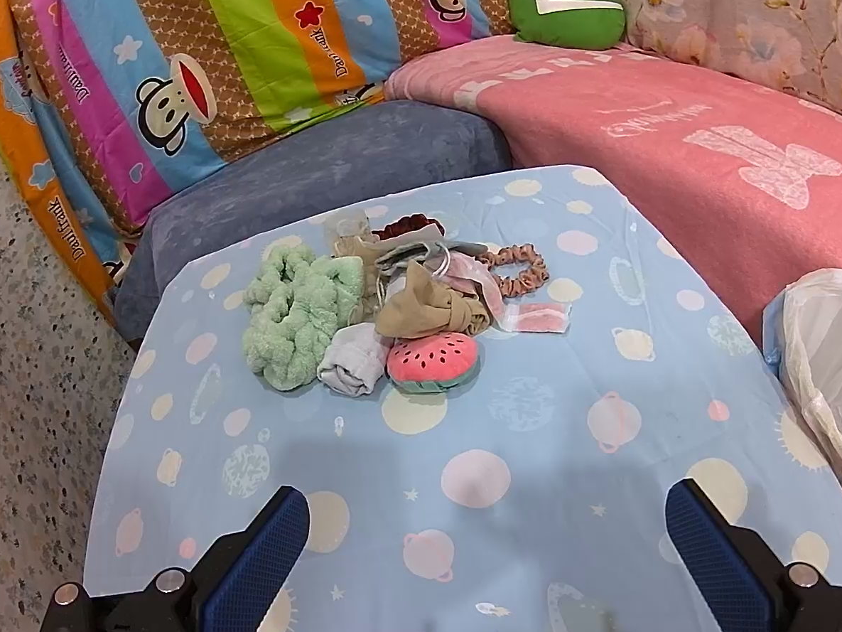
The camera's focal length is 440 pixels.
For the shortest reach from an image edge to the green cushion near (x=568, y=10), should the arm enter from the left or right edge?

Right.

Does a rightward nudge carry the green cushion near (x=568, y=10) toward the centre or away from the centre of the image?

Away from the centre.

